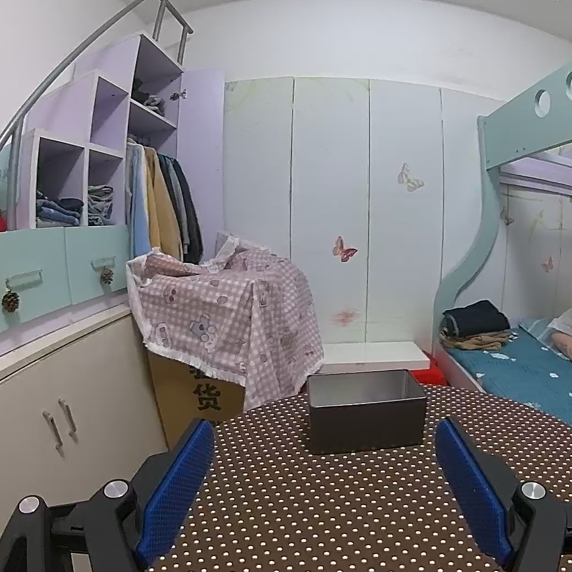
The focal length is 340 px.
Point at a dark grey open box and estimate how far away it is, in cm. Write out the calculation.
Location: (365, 412)
Opposite edges: (309, 415), (426, 408)
Apparent size = sqrt((426 - 309)^2 + (415 - 408)^2) = 117 px
True size ≈ 14.2 cm
Distance = focal length * true size / apparent size = 340 * 14.2 / 117 = 41.3 cm
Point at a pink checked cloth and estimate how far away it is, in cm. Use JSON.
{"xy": [227, 305], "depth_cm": 100.3}
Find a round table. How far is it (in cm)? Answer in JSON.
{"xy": [337, 536], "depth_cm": 27.1}
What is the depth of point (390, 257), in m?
1.749
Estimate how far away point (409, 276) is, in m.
1.778
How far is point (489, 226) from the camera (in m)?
1.659
